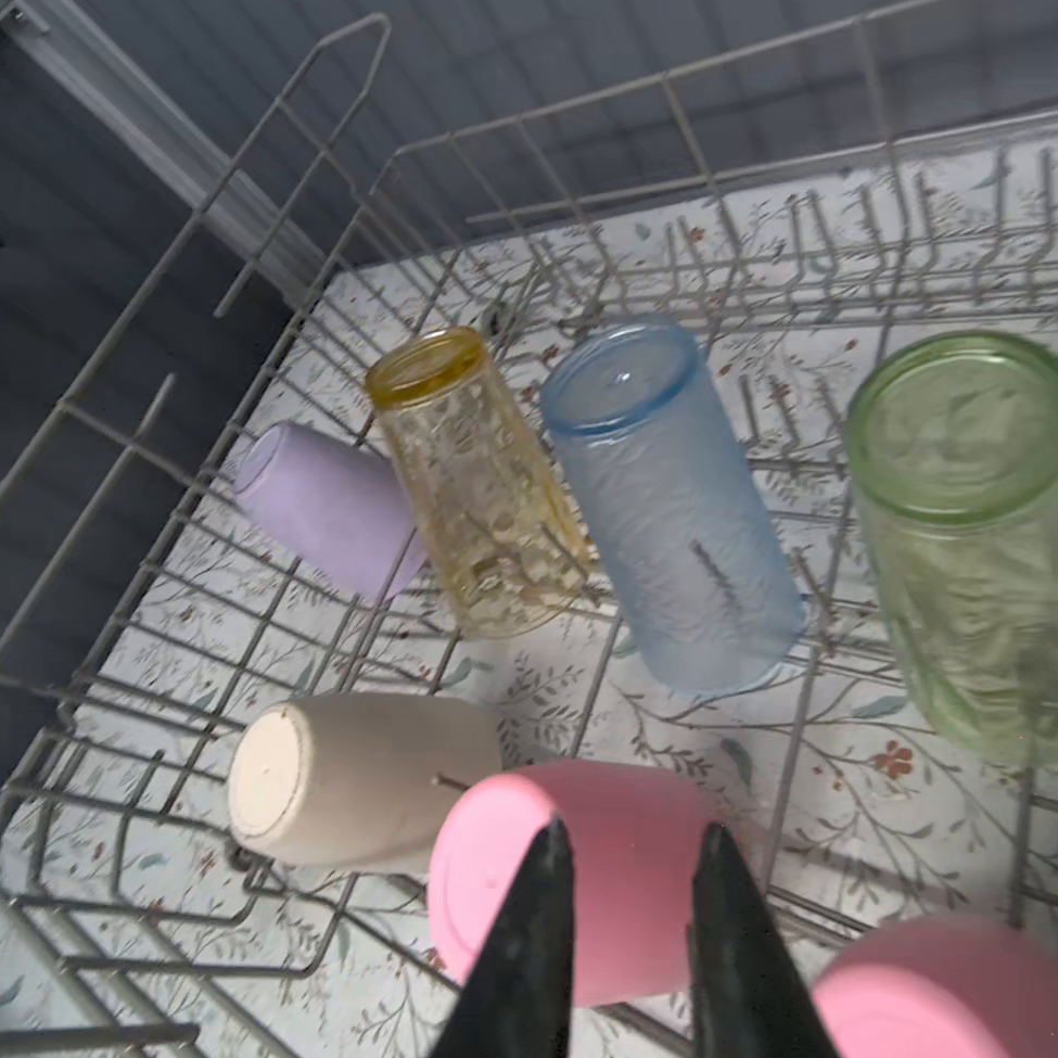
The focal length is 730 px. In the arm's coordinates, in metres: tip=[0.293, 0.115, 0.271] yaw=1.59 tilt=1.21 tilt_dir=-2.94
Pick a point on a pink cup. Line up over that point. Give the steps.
Pink cup: at (637, 817)
Where the gripper would land: (864, 986)
Gap right in the picture: about -0.079 m
Gap up in the picture: about 0.054 m
Picture right, in the arm's axes = (cos(yaw), sin(yaw)) = (cos(1.59), sin(1.59)) = (-0.019, 1.000)
Picture up, in the arm's axes = (-sin(yaw), cos(yaw)) = (-1.000, -0.019)
Move = gap right * picture right + gap up * picture up = -0.079 * (-0.019, 1.000) + 0.054 * (-1.000, -0.019) = (-0.052, -0.080) m
Goal = tip + move = (0.293, 0.115) + (-0.052, -0.080) = (0.241, 0.035) m
Length of the move = sqrt((-0.052)^2 + (-0.080)^2) = 0.095 m
Lined up before the move (within 0.02 m)? 0.095 >= 0.02, so no
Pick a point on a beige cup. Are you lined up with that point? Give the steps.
Beige cup: at (340, 799)
Where the gripper would land: (864, 986)
Gap right in the picture: about -0.207 m
Gap up in the picture: about 0.069 m
Picture right, in the arm's axes = (cos(yaw), sin(yaw)) = (cos(1.59), sin(1.59)) = (-0.019, 1.000)
Picture up, in the arm's axes = (-sin(yaw), cos(yaw)) = (-1.000, -0.019)
Move = gap right * picture right + gap up * picture up = -0.207 * (-0.019, 1.000) + 0.069 * (-1.000, -0.019) = (-0.065, -0.208) m
Goal = tip + move = (0.293, 0.115) + (-0.065, -0.208) = (0.228, -0.093) m
Length of the move = sqrt((-0.065)^2 + (-0.208)^2) = 0.218 m
Lined up (within 0.02 m)? 0.218 >= 0.02, so no
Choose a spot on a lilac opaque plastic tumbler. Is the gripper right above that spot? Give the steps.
Lilac opaque plastic tumbler: at (318, 492)
Where the gripper would land: (864, 986)
Gap right in the picture: about -0.275 m
Gap up in the picture: about 0.235 m
Picture right, in the arm's axes = (cos(yaw), sin(yaw)) = (cos(1.59), sin(1.59)) = (-0.019, 1.000)
Picture up, in the arm's axes = (-sin(yaw), cos(yaw)) = (-1.000, -0.019)
Move = gap right * picture right + gap up * picture up = -0.275 * (-0.019, 1.000) + 0.235 * (-1.000, -0.019) = (-0.230, -0.279) m
Goal = tip + move = (0.293, 0.115) + (-0.230, -0.279) = (0.063, -0.164) m
Length of the move = sqrt((-0.230)^2 + (-0.279)^2) = 0.362 m
Lined up (within 0.02 m)? 0.362 >= 0.02, so no
